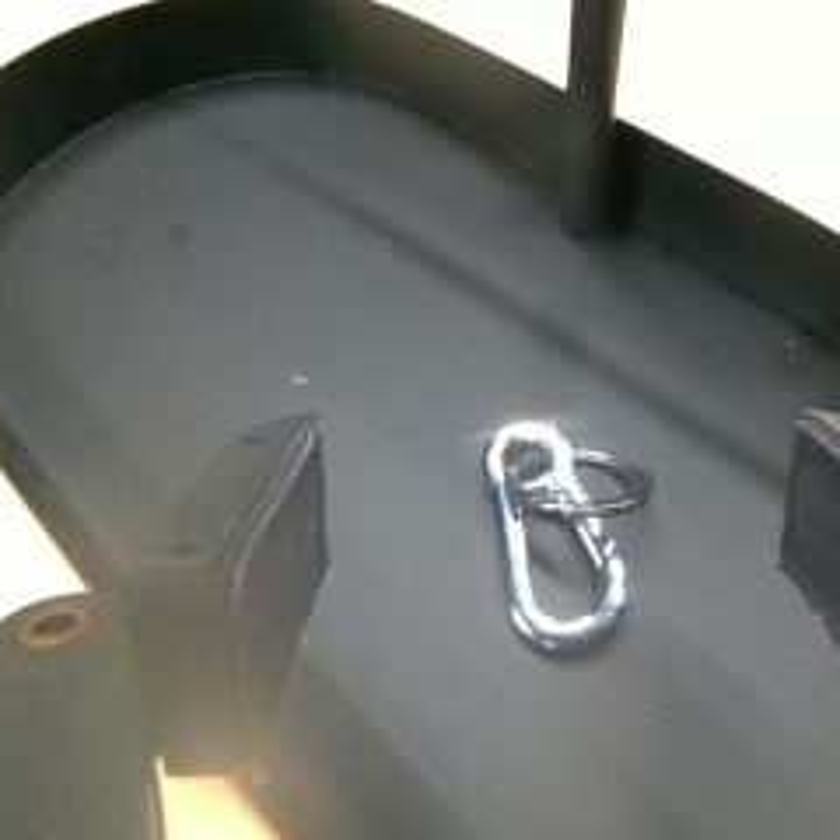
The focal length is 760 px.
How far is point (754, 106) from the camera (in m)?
0.243
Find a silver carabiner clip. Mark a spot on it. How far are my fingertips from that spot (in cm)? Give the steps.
Where the fingertips would meet: pixel (549, 463), depth ≈ 11.2 cm
Silver carabiner clip: pixel (533, 460), depth ≈ 16.7 cm
Forward = object depth − fingertip depth = 16.7 − 11.2 = 5.5 cm
Right of the fingertips ≈ 0.1 cm
Down from the fingertips ≈ 0.2 cm
Total distance = √(forward² + right² + down²) = √(5.5² + 0.1² + 0.2²) = 5.5 cm
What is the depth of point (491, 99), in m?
0.217
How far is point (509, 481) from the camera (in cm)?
16.5
